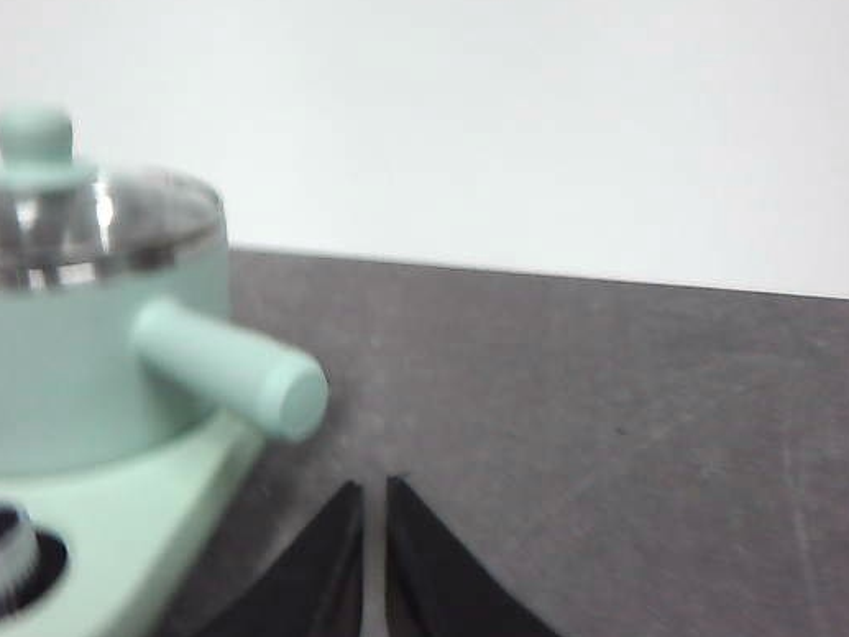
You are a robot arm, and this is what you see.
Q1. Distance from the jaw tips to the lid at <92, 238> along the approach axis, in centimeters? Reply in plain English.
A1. Ignoring sideways offset, the lid at <92, 238> is ahead of the fingertips along the gripper's pointing direction by 18cm.

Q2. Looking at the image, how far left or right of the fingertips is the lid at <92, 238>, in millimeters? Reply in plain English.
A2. To be in line with the lid at <92, 238>, the fingertips should slide 109mm to the left.

